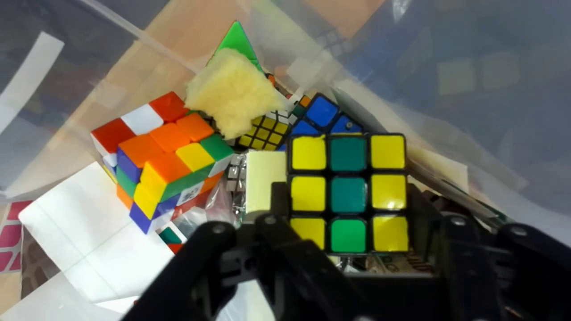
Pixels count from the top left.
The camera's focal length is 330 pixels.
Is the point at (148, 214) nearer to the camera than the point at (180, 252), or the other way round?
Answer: the point at (180, 252)
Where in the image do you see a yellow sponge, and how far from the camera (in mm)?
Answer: (232, 91), 186 mm
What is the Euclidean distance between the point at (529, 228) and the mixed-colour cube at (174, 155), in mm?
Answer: About 168 mm.
